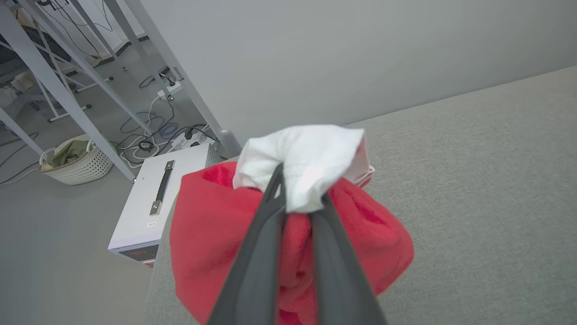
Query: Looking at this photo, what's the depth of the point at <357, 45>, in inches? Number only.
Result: 19.5
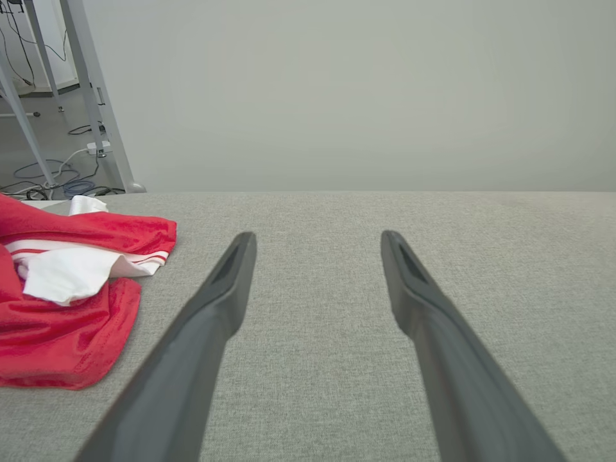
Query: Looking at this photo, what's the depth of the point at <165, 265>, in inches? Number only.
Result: 12.5
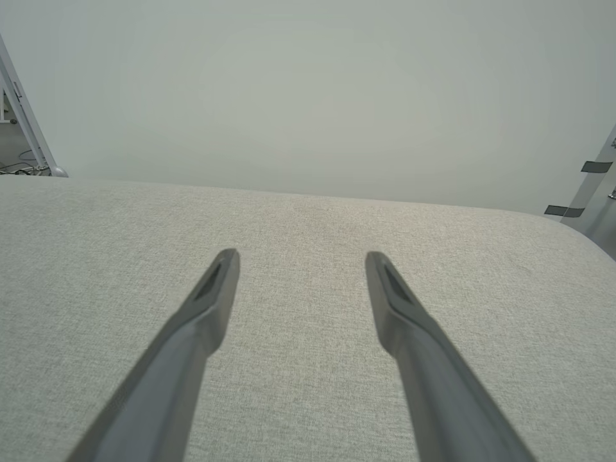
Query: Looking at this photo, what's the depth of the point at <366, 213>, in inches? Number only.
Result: 17.2
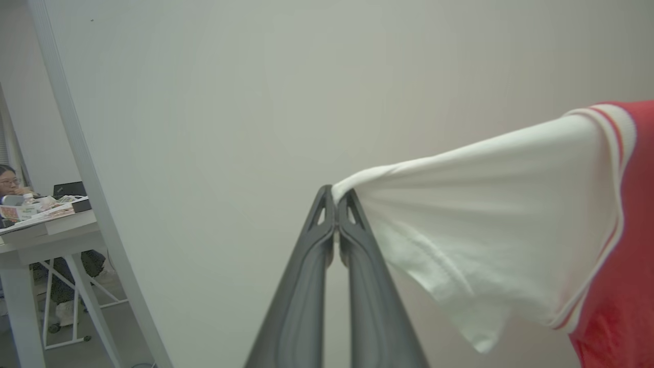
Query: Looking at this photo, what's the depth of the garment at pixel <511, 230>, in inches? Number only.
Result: 5.4
